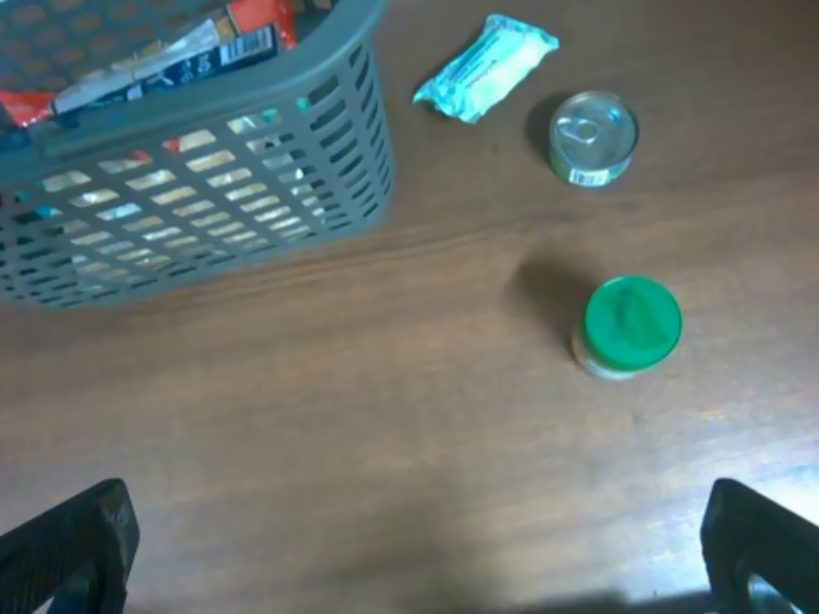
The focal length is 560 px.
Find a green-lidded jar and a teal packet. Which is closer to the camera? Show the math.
Green-lidded jar: pixel (632, 324), depth ≈ 38.3 cm
Teal packet: pixel (487, 67), depth ≈ 49.9 cm
Comparison: 38.3 < 49.9
Answer: green-lidded jar
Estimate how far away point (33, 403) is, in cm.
52.1
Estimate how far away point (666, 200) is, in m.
0.486
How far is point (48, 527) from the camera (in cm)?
7.4
